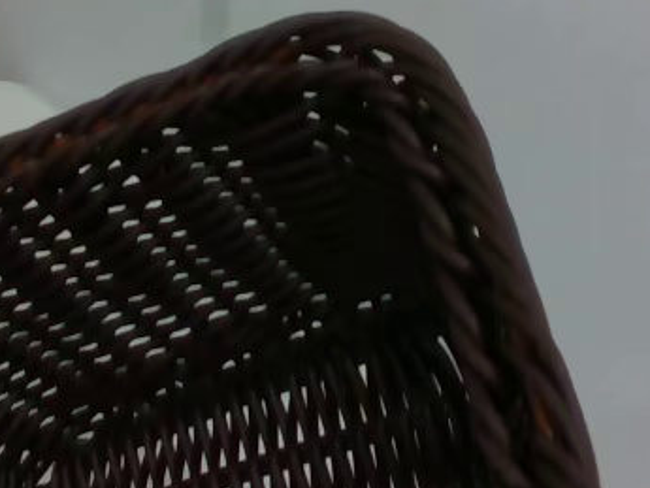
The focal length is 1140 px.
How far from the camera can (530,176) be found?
0.505m

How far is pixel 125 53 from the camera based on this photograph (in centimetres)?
68.1

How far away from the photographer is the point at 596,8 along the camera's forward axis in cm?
45.7

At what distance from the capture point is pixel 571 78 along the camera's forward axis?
474 millimetres

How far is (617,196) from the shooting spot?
47.6cm

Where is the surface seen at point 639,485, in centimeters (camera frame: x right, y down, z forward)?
(14.0, 10.7, 51.5)

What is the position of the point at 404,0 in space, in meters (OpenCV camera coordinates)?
(0.036, -0.112, 0.524)

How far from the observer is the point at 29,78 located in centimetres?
76.2

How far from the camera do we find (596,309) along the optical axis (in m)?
0.502

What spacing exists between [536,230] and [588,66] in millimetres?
80

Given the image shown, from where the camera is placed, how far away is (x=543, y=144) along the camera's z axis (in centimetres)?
49.5

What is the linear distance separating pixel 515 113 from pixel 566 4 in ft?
0.181

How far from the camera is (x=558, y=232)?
0.503 meters

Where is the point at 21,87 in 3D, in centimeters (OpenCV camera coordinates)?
(-20.6, -10.6, 77.3)
